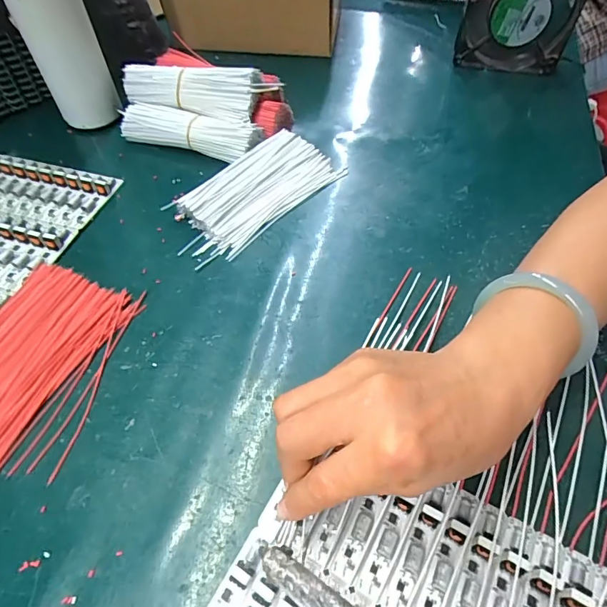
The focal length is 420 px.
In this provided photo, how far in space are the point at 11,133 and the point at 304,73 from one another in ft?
1.10

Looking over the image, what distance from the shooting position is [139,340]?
30.7 centimetres

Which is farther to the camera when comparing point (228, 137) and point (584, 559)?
point (228, 137)

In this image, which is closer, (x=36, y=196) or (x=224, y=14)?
(x=36, y=196)

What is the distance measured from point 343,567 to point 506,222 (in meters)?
0.30

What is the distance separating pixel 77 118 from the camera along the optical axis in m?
0.46

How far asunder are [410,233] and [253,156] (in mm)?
165

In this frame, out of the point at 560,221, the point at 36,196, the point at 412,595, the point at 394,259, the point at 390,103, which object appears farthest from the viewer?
the point at 390,103

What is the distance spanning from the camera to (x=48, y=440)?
26.2 cm

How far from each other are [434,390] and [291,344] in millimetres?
130

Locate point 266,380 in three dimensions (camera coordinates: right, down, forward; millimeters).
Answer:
(-26, 53, 287)

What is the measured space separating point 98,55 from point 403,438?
1.577 ft

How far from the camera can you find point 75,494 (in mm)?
245

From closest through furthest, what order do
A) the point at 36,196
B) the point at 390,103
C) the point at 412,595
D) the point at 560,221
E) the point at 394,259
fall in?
the point at 412,595, the point at 560,221, the point at 394,259, the point at 36,196, the point at 390,103

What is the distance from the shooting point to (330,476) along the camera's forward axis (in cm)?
19.0

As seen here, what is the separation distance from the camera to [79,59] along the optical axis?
41.9cm

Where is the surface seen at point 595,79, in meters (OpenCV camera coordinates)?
(0.644, -0.493, 0.922)

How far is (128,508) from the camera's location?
0.793ft

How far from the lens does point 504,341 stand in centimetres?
22.2

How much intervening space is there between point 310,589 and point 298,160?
0.35m

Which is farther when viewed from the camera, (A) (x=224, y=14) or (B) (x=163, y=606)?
(A) (x=224, y=14)

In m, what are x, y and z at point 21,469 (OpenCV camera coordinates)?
(-0.169, 0.100, 0.252)

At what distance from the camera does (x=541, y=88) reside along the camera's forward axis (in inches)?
20.63
